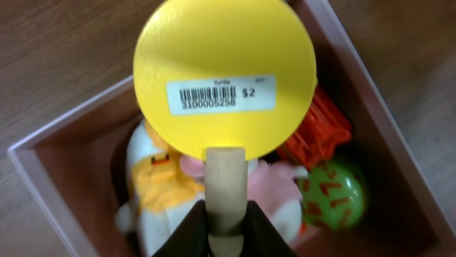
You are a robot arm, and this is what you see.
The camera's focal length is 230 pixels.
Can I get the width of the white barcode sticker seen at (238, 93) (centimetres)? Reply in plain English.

Around 1.1 centimeters, I'd say.

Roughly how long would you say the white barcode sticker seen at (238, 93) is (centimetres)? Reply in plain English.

Estimated 3.6 centimeters.

